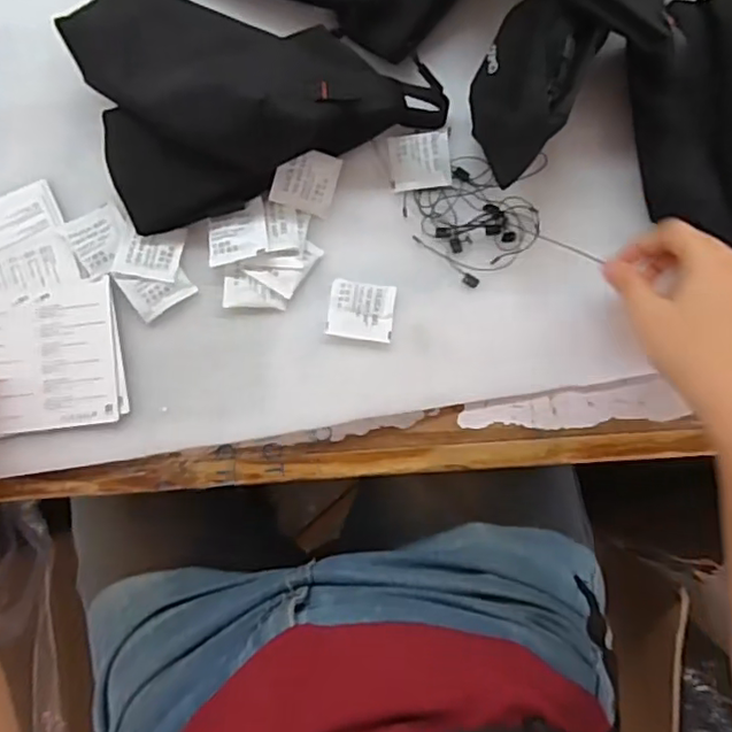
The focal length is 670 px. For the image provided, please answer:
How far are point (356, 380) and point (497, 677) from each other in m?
0.19

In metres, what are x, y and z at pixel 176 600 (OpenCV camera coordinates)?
(-0.134, 0.165, 0.484)

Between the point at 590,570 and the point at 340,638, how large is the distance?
8.83 inches

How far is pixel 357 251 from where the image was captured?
44.6cm

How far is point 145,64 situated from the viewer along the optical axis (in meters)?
0.42

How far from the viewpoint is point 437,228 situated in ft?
1.48

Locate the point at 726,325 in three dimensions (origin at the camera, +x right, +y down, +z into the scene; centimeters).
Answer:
(19.2, -2.2, 35.6)

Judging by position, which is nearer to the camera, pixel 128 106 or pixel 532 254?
pixel 128 106

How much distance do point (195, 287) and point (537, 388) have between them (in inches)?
9.31

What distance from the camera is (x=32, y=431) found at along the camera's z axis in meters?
0.42

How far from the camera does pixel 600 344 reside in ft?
1.50

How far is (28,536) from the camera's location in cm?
68.5

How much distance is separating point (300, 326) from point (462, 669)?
0.726ft

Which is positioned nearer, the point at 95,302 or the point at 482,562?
the point at 95,302

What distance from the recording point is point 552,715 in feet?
1.21

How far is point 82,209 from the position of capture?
17.63 inches

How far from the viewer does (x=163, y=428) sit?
1.424 ft

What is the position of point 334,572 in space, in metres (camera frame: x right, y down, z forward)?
(-0.021, 0.141, 0.467)

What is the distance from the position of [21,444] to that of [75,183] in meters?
0.18

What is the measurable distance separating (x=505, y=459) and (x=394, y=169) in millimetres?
209
